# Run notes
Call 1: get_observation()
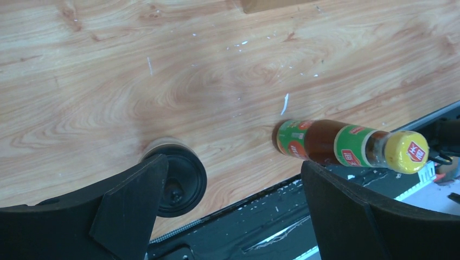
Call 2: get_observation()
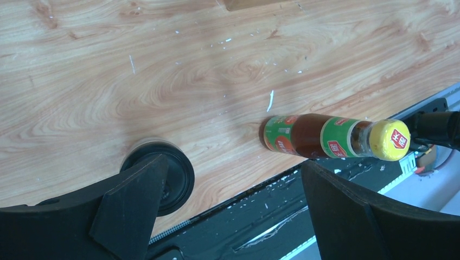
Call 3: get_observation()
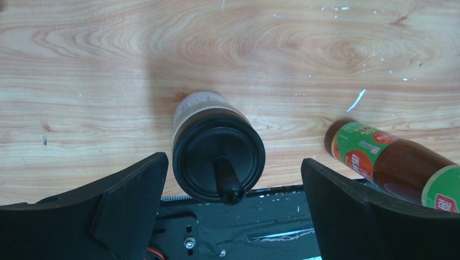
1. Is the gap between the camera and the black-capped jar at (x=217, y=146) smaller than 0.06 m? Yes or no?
No.
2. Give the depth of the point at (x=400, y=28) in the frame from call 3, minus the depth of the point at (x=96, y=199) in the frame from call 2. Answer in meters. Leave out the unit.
0.194
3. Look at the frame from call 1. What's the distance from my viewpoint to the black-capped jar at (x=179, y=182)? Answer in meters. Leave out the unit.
0.199
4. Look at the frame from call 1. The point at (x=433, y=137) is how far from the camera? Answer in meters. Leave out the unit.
0.441
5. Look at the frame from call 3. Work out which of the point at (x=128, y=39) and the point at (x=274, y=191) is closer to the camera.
point at (x=128, y=39)
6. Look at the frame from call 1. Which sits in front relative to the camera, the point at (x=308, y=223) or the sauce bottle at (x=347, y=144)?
sauce bottle at (x=347, y=144)
